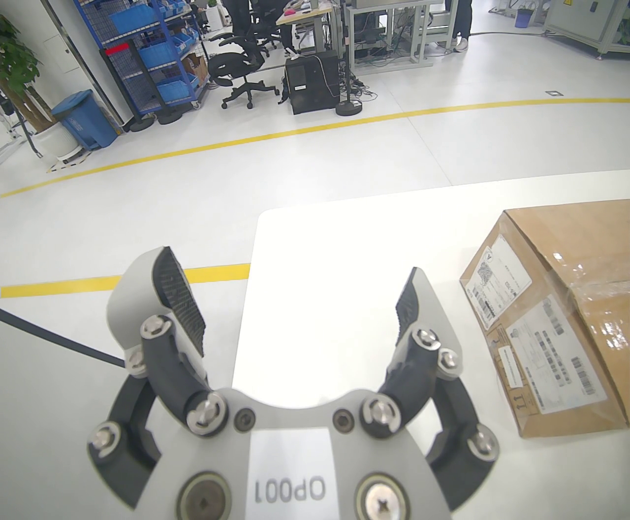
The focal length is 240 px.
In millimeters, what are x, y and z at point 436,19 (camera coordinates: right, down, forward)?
(1712, -2955, 2662)

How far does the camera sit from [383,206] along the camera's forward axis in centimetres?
53.5

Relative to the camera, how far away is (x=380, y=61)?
2921 millimetres

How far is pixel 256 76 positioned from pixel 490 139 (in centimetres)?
305.0

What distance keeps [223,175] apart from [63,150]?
2239mm

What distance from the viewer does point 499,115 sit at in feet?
5.88

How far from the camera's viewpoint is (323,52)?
2.05 metres

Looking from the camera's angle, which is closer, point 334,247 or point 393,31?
point 334,247

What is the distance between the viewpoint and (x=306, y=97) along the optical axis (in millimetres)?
2258

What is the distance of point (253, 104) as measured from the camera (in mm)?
2704

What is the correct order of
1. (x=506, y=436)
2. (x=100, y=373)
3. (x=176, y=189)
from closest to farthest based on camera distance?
(x=506, y=436)
(x=100, y=373)
(x=176, y=189)

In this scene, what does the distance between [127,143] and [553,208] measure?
11.715 ft

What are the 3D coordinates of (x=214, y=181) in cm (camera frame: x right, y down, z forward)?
(-67.5, -59.1, 184.9)

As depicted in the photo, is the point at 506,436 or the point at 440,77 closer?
the point at 506,436

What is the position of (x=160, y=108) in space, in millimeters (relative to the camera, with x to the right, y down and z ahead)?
(-1749, -1868, 2849)

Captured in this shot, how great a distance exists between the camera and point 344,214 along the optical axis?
542 millimetres

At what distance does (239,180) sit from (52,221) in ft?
5.59

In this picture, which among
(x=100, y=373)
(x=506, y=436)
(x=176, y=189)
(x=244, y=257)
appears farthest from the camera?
(x=176, y=189)

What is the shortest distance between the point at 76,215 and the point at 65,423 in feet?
7.44

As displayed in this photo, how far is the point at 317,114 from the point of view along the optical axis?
2.28 meters

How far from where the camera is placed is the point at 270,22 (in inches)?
98.60

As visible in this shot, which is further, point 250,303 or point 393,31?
point 393,31

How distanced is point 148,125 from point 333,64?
2344mm
